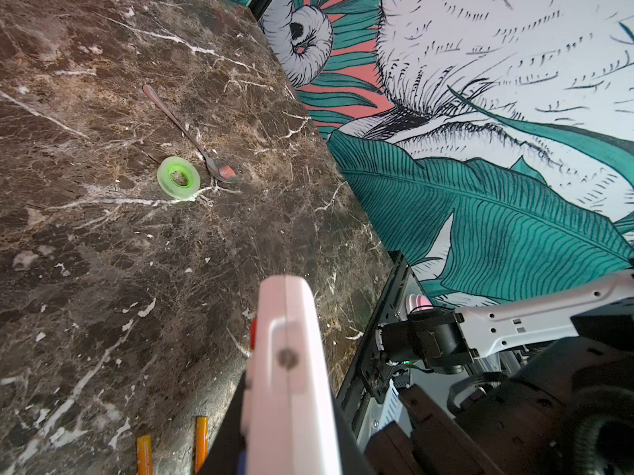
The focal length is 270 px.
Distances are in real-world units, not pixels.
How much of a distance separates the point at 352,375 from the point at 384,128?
1.749ft

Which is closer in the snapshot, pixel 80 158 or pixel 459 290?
pixel 80 158

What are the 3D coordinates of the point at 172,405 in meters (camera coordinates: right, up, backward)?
(-0.135, -0.146, -0.240)

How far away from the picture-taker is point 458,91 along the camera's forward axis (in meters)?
0.610

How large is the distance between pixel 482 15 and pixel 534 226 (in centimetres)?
41.5

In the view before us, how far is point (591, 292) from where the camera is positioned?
380 mm

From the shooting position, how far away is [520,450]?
0.153 meters

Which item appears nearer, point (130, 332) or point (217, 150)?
point (130, 332)

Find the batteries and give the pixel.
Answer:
[201, 440]

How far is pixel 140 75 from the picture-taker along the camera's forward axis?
33.2 cm

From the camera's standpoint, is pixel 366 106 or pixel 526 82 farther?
pixel 366 106

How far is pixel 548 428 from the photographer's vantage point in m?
0.158

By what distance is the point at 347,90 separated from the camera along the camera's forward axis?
697mm

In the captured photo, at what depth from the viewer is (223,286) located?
32.3cm

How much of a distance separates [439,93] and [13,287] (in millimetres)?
744

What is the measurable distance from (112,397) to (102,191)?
0.180m

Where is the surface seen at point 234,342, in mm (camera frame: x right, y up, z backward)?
(-98, -115, -310)

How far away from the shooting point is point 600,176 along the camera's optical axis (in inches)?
22.75
